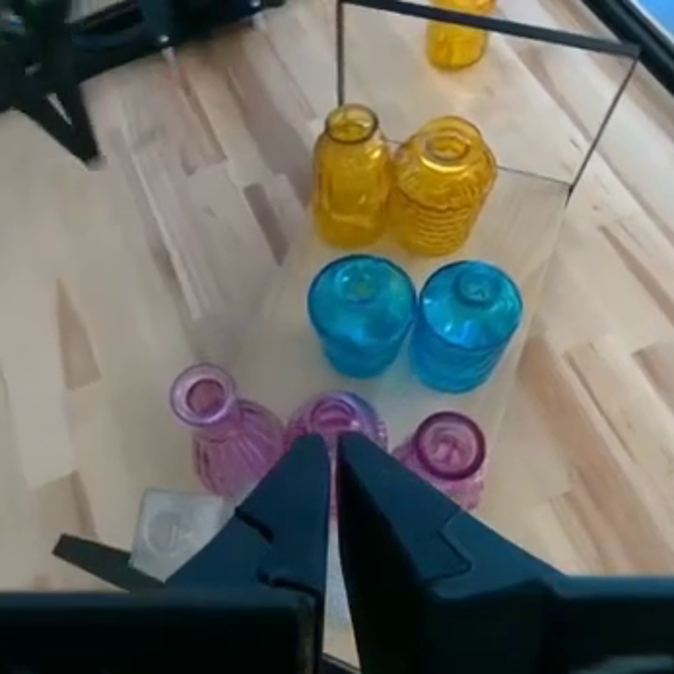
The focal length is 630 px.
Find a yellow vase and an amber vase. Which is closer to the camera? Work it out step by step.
Yellow vase: at (350, 148), depth ≈ 43.3 cm
Amber vase: at (455, 41), depth ≈ 60.9 cm
Comparison: 43.3 < 60.9
Closer: yellow vase
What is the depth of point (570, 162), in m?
0.576
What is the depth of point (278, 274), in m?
0.515
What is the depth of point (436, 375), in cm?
44.2
